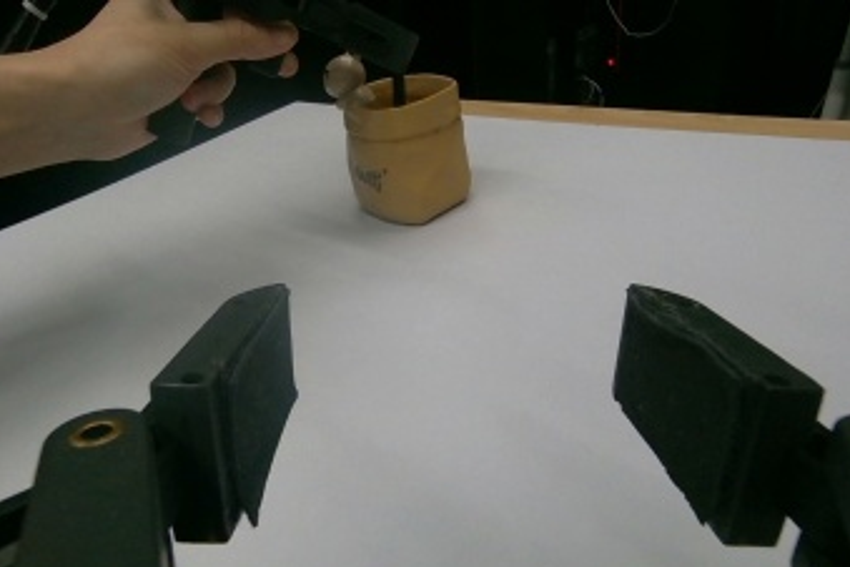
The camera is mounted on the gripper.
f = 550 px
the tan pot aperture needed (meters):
0.072
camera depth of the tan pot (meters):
0.324
